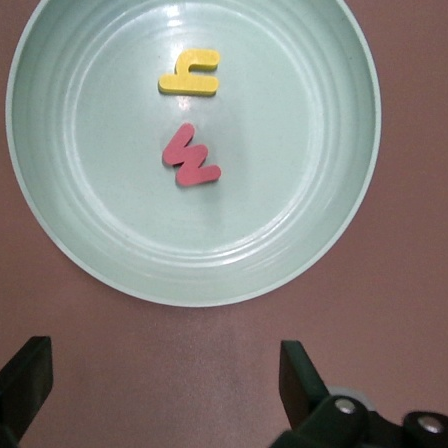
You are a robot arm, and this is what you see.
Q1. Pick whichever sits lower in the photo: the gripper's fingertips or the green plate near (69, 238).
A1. The gripper's fingertips.

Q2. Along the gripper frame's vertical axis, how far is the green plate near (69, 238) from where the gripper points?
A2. Up: 4.4 cm.

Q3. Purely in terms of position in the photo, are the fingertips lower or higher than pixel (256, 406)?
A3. Higher.

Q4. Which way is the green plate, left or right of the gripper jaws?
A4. Left.

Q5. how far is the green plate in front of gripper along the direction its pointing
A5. Approximately 4.8 cm.

